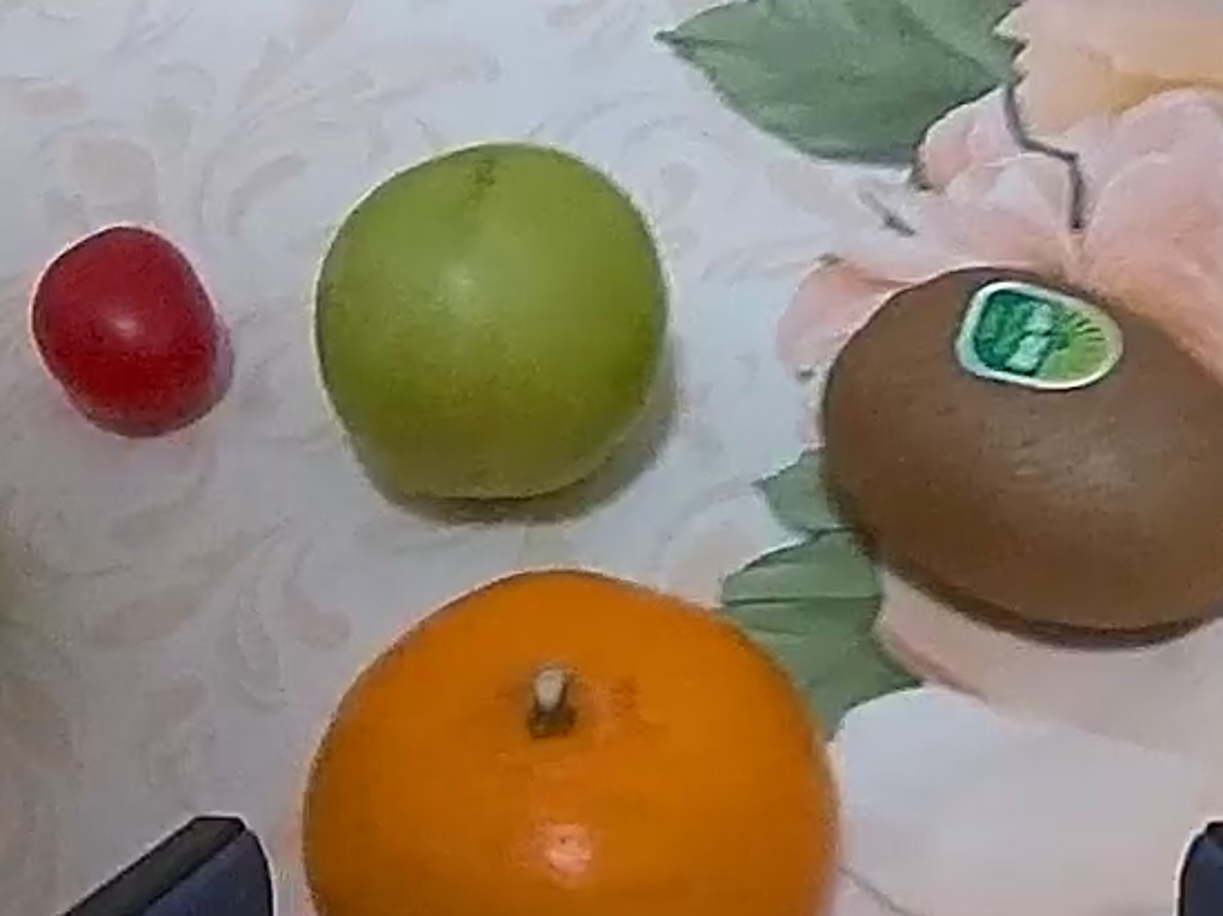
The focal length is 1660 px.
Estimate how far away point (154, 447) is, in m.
0.264
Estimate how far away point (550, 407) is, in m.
0.228
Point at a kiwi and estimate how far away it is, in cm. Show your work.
Position in the image: (1030, 454)
Opposite edges: (989, 616), (1101, 305)
Apparent size = √((1101 - 989)² + (616 - 305)²) = 331 px
True size ≈ 4.5 cm
Distance = focal length × true size / apparent size = 1660 × 4.5 / 331 = 22.6 cm
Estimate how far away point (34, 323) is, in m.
0.262
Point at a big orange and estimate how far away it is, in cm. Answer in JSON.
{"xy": [574, 814], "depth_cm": 16.5}
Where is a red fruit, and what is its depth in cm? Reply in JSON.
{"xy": [130, 332], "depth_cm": 25.6}
